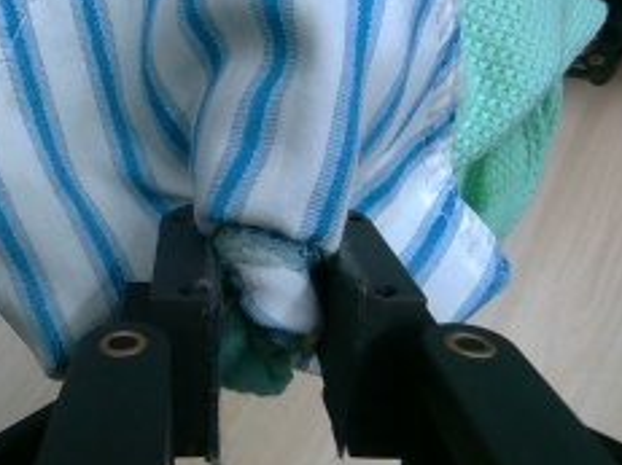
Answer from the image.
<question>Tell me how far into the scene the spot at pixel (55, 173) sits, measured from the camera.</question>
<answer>It's roughly 9.1 cm from the lens.</answer>
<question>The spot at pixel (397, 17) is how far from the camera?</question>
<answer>It's roughly 8.5 cm from the lens.</answer>
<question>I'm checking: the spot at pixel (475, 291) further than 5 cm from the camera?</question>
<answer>Yep.</answer>
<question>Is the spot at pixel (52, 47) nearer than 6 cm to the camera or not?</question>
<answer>Nope.</answer>
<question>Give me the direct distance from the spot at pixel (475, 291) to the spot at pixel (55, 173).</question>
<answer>It comes to 7.7 cm.</answer>
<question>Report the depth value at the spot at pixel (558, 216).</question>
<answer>Around 34.4 cm.</answer>
